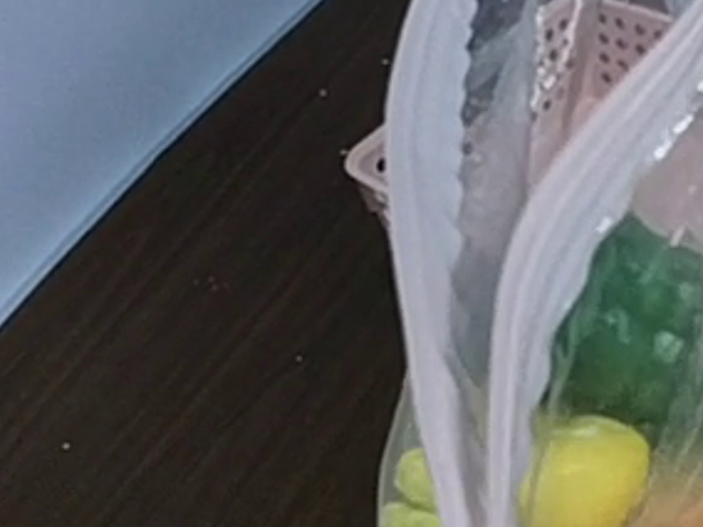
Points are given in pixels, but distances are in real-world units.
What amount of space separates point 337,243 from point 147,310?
135 millimetres

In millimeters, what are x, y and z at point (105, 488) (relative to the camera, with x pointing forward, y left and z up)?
(451, 141, -128)

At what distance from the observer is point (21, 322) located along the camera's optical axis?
22.54 inches

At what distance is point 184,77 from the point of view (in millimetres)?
705

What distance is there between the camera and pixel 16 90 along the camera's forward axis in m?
0.577

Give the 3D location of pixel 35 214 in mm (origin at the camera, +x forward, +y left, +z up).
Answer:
(617, 245, 34)

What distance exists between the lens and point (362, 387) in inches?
17.71

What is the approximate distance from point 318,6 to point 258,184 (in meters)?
0.253

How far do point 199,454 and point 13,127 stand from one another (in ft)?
0.961

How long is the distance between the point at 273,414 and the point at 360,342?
0.064m

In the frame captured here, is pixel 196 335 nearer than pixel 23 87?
Yes

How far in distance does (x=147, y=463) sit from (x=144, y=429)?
0.024 meters

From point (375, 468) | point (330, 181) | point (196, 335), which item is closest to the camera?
point (375, 468)

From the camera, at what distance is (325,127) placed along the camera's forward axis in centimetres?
62.4

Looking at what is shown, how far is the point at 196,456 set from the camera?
450mm

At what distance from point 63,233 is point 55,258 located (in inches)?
1.29

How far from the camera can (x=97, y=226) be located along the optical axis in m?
0.623

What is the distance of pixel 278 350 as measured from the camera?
48.7 centimetres

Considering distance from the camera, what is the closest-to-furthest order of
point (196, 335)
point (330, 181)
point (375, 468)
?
point (375, 468) → point (196, 335) → point (330, 181)

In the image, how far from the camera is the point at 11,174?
1.944ft

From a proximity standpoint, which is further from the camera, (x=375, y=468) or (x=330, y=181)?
(x=330, y=181)

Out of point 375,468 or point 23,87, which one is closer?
point 375,468

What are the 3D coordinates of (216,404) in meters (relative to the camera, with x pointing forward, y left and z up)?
(0.471, 0.078, -0.081)
